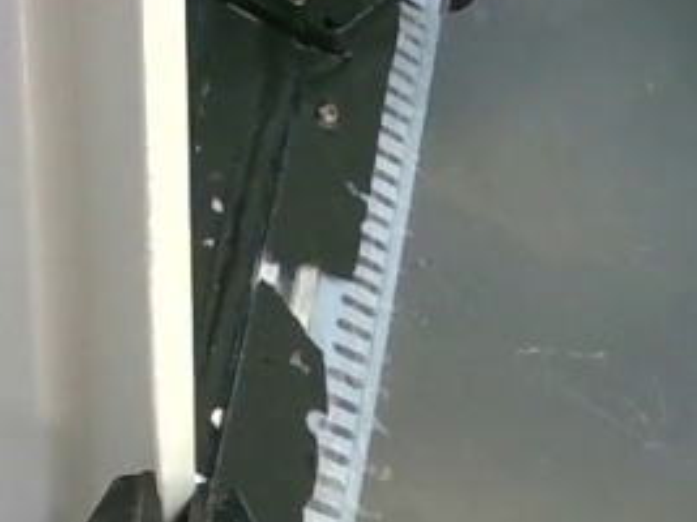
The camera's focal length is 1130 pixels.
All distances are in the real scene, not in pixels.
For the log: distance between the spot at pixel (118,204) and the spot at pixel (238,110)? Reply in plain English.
The spot at pixel (118,204) and the spot at pixel (238,110) sit about 33.9 cm from each other.
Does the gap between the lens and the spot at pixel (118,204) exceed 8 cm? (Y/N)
Y
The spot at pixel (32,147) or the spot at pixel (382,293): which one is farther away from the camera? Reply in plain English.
Ranking the spot at pixel (32,147) and the spot at pixel (382,293) by depth, the farther comes out as the spot at pixel (382,293).
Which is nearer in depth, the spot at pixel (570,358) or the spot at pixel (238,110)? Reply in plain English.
From the camera's viewpoint, the closer of the spot at pixel (570,358) and the spot at pixel (238,110) is the spot at pixel (238,110).
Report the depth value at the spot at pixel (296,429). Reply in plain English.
The spot at pixel (296,429) appears at a camera distance of 44.1 cm.
